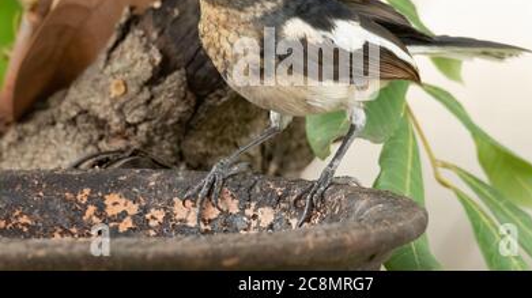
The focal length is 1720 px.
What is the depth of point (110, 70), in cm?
90.3
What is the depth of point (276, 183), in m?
0.752
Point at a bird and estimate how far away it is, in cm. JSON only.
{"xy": [306, 40], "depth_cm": 77.2}
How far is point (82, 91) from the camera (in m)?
0.914
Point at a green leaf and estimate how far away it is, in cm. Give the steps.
Position in the image: (408, 187)
Edge pixels: (404, 113), (414, 270)
Size in the image = √((414 - 404)² + (270 - 113)²) = 157 px
Real size ≈ 7.6 cm
Depth = focal length · real size / size in the image = 1720 · 7.6 / 157 = 83.3 cm
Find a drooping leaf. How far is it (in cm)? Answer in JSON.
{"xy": [94, 8], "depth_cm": 94.6}
